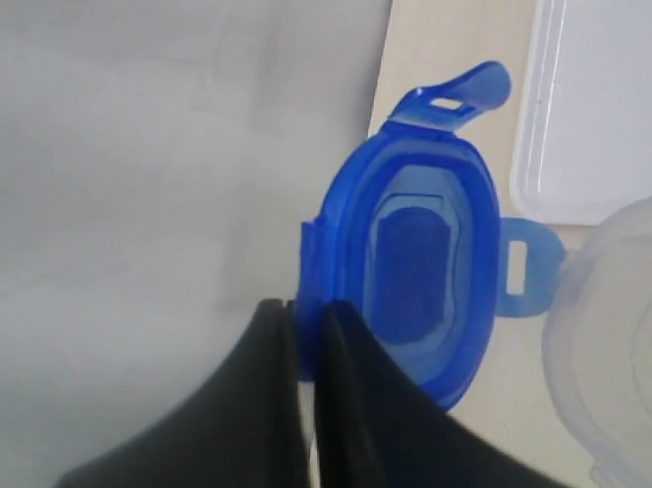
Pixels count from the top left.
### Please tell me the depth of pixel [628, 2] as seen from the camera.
355 millimeters

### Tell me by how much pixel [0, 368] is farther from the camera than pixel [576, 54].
66 millimeters

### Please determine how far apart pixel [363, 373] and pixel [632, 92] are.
329 millimeters

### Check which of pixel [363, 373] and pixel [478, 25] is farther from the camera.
pixel [478, 25]

